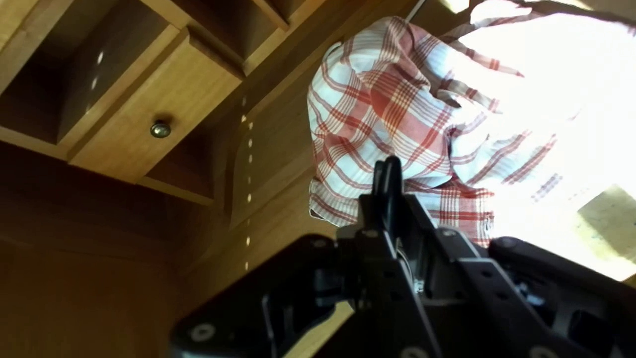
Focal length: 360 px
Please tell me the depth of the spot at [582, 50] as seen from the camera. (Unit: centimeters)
37.1

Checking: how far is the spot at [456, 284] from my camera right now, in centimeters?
9.8

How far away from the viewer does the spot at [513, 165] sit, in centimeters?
35.0

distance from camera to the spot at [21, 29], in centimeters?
31.3

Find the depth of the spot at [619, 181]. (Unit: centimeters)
33.8

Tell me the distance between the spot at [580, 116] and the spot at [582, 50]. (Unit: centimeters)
7.1

